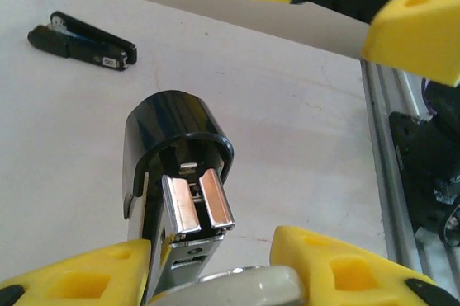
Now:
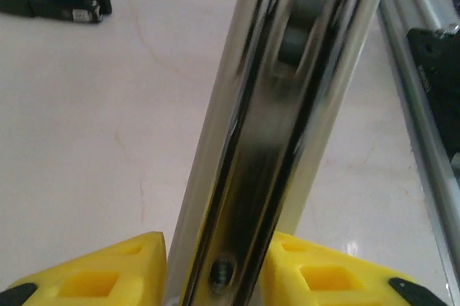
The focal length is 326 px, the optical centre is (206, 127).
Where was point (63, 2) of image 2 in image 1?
[96, 49]
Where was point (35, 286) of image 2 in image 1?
on the gripper
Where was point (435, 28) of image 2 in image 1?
[414, 114]
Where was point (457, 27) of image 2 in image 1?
[430, 117]
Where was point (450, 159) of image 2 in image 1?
[414, 232]
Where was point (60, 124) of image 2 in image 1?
[80, 156]
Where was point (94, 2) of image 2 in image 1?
[123, 53]
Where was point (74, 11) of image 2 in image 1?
[105, 58]
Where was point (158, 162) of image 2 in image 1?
hidden
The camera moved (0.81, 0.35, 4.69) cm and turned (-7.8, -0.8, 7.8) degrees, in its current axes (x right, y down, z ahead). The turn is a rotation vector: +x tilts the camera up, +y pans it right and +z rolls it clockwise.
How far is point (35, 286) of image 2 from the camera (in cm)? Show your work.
In image 1: it moves with the camera, so can't triangulate
Depth by eye ≈ 6.3 cm
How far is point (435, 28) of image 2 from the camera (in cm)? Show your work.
In image 1: (414, 114)
Lens distortion: small
Without the rotation = (414, 114) rotated by (7.8, 0.8, -7.8) degrees = (418, 39)
Disparity in x = 418 - 435 = -17 px
Pixels from centre = 418 - 206 = 212 px
Depth = (focal length · move right - pixels from centre · move ahead) / disparity = (326 · 0.81 - 212 · 4.69) / (-17) = (264.06 - 994.28) / (-17) = -730.22 / (-17) = 43.0 cm
